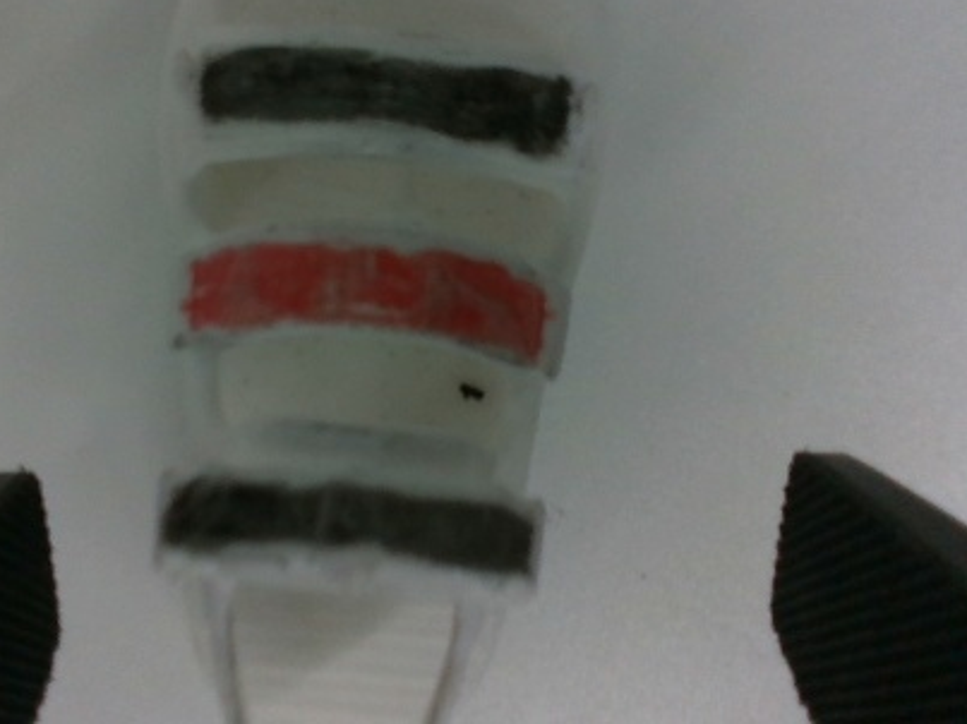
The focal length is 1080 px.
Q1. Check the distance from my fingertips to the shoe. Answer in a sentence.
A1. The Euclidean distance from the gripper fingertips to the shoe is 3.2 cm.

